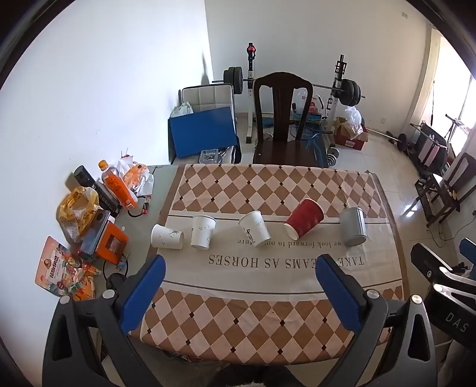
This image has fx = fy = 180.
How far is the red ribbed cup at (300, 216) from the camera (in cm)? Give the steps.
Actual size ≈ 7.7 cm
Endpoints: (294, 209), (311, 229)
Size in pixels = √((311 − 294)² + (229 − 209)²) = 26 px
Depth = focal length × actual size / size in pixels = 180 × 7.7 / 26 = 53.3 cm
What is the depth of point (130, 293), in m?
0.071
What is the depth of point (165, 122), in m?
1.086
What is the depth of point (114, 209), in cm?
61.4
